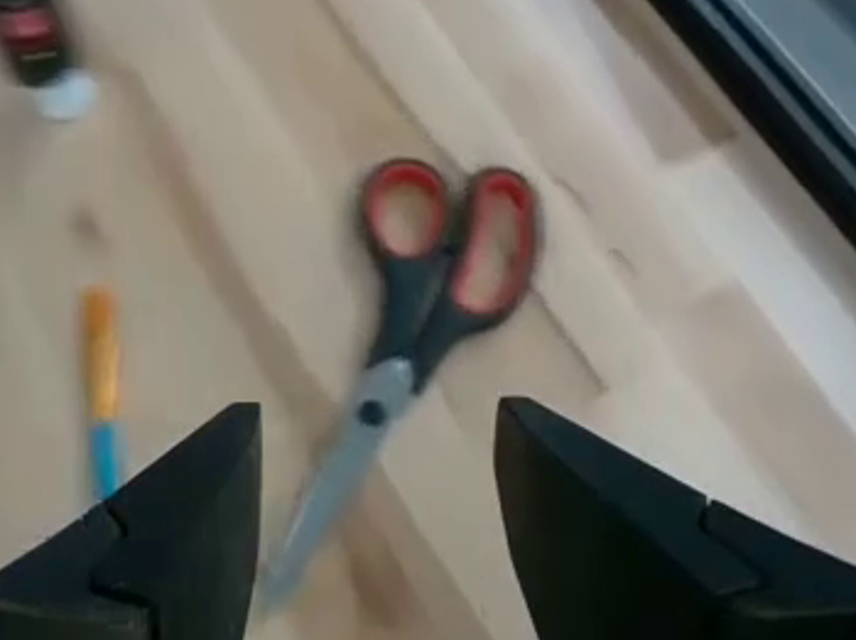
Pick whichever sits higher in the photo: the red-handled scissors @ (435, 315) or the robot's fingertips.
The red-handled scissors @ (435, 315).

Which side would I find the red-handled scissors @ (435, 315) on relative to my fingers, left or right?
Right.

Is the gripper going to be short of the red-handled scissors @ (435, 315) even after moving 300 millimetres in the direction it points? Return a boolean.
False

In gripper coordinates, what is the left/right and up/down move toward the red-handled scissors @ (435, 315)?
33 millimetres right, 54 millimetres down.

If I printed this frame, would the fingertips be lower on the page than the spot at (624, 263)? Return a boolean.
True.

